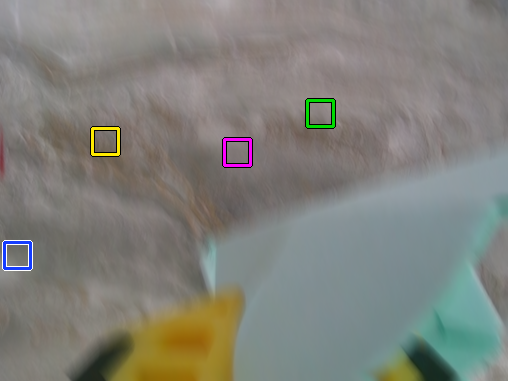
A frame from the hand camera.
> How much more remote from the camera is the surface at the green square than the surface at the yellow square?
About 7.0 cm
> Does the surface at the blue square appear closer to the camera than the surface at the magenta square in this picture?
Yep
